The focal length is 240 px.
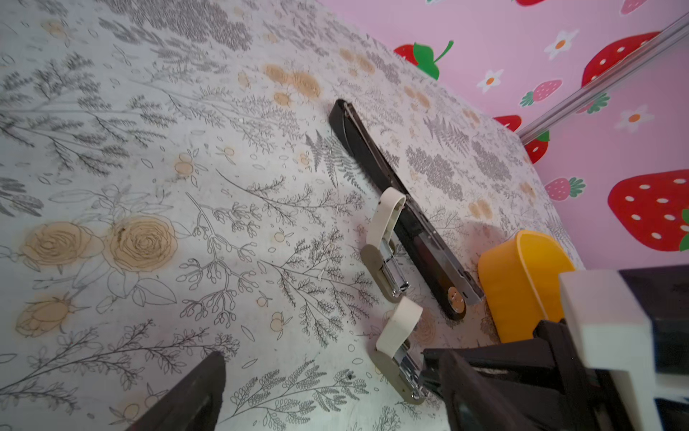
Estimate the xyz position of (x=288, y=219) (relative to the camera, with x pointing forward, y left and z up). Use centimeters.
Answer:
(23.0, 4.4, 0.5)

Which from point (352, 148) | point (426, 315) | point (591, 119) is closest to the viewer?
point (426, 315)

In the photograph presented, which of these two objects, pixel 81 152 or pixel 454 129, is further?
pixel 454 129

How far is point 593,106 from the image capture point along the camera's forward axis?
676 millimetres

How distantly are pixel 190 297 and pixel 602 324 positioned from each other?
0.723ft

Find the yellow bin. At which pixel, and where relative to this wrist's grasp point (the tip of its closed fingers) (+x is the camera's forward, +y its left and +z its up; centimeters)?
(521, 283), offset (19.2, -22.4, -1.3)

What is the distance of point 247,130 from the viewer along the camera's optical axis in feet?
0.81

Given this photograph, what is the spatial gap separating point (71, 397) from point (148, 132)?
17.2 centimetres

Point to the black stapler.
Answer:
[373, 157]

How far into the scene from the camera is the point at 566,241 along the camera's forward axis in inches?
23.52

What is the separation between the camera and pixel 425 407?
22.4 cm

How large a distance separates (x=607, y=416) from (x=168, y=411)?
0.21 m

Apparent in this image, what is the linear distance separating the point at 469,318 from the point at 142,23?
47.0 cm

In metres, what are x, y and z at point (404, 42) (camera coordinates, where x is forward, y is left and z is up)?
(0.546, -0.159, 0.387)

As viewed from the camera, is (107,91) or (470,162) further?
(470,162)

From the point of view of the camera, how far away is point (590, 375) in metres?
0.14

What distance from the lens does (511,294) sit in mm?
298

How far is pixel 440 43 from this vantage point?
1.812 ft

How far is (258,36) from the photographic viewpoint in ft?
1.04
